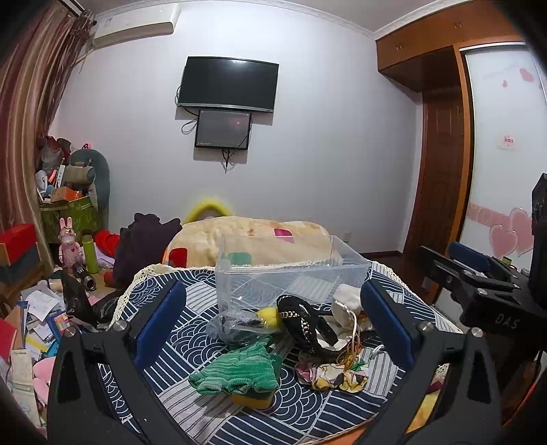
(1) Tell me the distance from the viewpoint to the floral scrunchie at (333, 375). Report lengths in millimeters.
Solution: 176 millimeters
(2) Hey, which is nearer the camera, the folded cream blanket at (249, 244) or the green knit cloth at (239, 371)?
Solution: The green knit cloth
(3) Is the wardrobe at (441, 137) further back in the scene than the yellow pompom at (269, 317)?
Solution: Yes
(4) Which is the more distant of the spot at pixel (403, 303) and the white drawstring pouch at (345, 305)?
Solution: The spot at pixel (403, 303)
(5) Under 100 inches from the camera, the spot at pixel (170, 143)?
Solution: Yes
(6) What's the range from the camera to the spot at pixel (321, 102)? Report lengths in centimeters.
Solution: 154.7 centimeters
